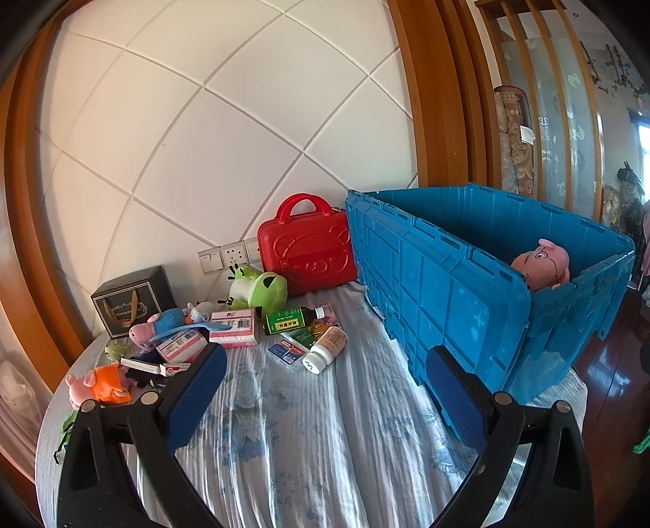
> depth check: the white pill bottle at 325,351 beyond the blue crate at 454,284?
Yes
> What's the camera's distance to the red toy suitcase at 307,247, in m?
Roughly 0.703 m
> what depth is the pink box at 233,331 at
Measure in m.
Roughly 0.556 m
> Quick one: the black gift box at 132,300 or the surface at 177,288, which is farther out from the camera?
The surface at 177,288
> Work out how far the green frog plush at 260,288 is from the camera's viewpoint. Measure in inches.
Roughly 24.8 in
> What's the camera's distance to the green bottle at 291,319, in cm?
Roughly 57.3 cm
